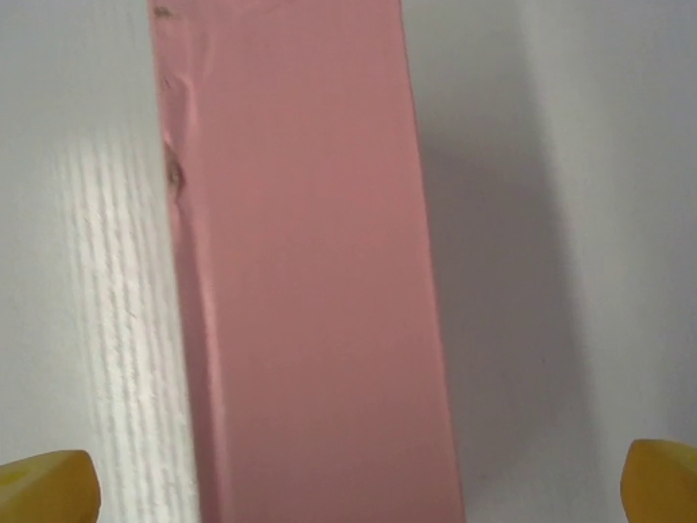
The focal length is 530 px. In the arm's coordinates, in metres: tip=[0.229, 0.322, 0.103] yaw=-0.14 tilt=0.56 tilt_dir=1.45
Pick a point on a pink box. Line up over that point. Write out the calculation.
Pink box: pixel (325, 453)
Spot straight below the gripper: (353, 465)
Gap right in the image ≈ -0.004 m
Gap up in the image ≈ 0.008 m
Image right, in the arm's axes = (cos(yaw), sin(yaw)) = (cos(-0.14), sin(-0.14)) = (0.990, -0.140)
Image up, in the arm's axes = (-sin(yaw), cos(yaw)) = (0.140, 0.990)
Move = gap right × image right + gap up × image up = -0.004 × (0.990, -0.140) + 0.008 × (0.140, 0.990) = (-0.003, 0.008) m
New position = tip + move = (0.229, 0.322) + (-0.003, 0.008) = (0.226, 0.330) m
Length of the move = √((-0.003)² + 0.008²) = 0.009 m
Lined up before the move (within 0.02 m)? 0.009 < 0.02, so yes
